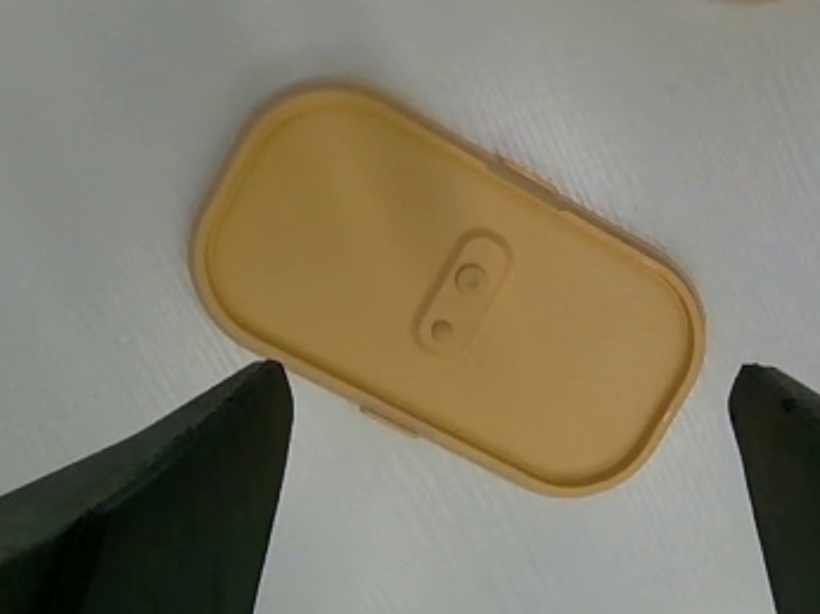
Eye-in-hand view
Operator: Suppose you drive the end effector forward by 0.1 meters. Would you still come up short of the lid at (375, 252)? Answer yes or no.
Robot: yes
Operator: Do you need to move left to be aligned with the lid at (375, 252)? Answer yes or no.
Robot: yes
